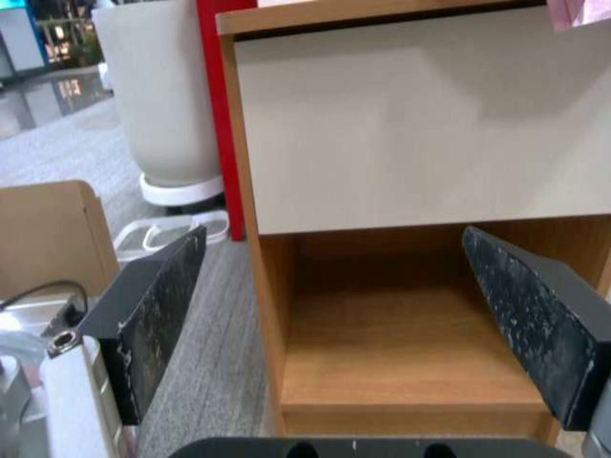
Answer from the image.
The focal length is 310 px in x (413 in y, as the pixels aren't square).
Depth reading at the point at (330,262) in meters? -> 0.671 m
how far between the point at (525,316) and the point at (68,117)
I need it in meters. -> 3.330 m
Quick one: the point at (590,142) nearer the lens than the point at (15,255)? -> yes
